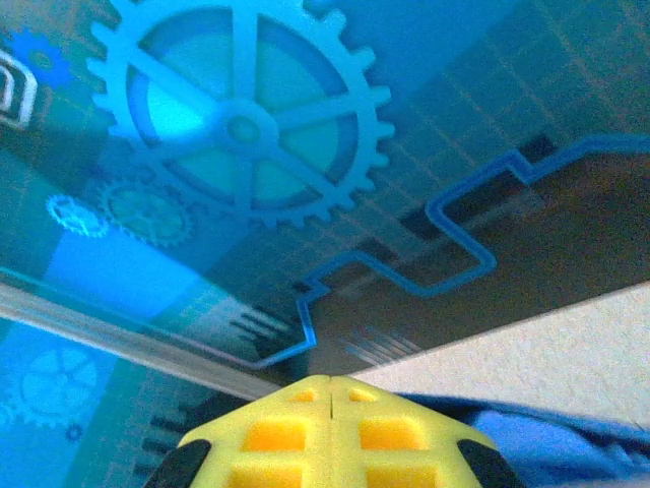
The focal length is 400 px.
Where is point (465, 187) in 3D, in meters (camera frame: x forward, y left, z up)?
(0.411, -0.144, 0.063)

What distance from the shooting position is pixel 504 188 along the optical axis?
40.6 cm

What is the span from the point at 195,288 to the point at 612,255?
1.899 ft

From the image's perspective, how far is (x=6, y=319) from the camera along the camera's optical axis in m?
0.704

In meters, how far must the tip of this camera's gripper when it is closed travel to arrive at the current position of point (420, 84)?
0.301

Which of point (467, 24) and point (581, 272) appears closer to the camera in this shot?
point (467, 24)

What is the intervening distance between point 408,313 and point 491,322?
0.416 feet

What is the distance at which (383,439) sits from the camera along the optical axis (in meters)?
0.071

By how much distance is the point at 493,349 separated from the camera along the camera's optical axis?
61.3 centimetres

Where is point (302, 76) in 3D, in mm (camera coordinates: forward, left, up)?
(335, 21, 145)

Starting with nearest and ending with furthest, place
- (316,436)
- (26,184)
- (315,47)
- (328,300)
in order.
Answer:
(316,436)
(315,47)
(26,184)
(328,300)

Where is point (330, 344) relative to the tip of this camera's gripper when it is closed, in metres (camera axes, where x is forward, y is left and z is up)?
(0.651, -0.006, -0.145)

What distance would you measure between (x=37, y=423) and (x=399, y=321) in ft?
2.110

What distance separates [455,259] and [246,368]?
0.585 meters

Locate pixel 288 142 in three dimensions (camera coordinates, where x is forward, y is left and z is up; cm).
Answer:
(39.2, 3.7, 10.4)

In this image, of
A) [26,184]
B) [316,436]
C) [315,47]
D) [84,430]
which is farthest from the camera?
[84,430]

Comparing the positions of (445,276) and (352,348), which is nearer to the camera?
(445,276)

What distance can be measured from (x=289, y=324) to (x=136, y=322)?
311 millimetres

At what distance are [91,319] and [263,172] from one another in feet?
1.848

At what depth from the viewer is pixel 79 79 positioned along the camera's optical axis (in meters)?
0.358

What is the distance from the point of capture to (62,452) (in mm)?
682

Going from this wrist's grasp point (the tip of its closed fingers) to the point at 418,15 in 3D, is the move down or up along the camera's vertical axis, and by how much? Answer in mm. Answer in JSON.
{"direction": "up", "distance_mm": 204}

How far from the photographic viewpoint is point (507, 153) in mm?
372

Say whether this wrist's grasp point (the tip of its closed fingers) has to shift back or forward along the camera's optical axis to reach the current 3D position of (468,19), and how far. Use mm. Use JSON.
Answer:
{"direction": "forward", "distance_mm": 192}

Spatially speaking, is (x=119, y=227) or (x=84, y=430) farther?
(x=84, y=430)

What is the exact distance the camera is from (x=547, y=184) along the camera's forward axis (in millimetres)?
394

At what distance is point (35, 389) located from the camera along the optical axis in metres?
0.692
